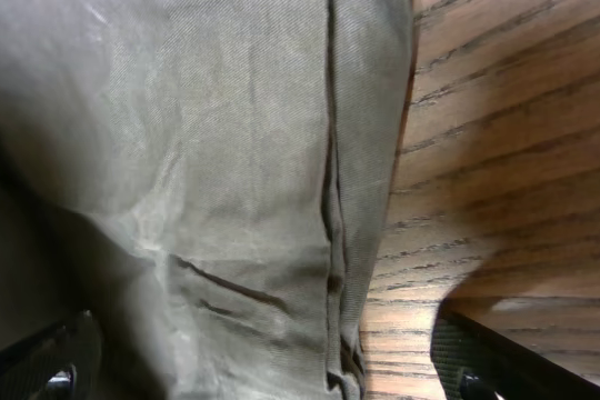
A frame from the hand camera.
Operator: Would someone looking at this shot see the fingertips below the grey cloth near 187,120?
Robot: Yes.
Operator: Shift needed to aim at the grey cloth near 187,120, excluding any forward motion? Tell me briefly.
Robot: Shift 2.4 centimetres to the left and 4.7 centimetres up.
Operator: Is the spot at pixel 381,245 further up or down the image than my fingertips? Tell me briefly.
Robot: The spot at pixel 381,245 is further up in the image.
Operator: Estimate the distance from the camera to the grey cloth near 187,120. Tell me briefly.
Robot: 11.0 centimetres.
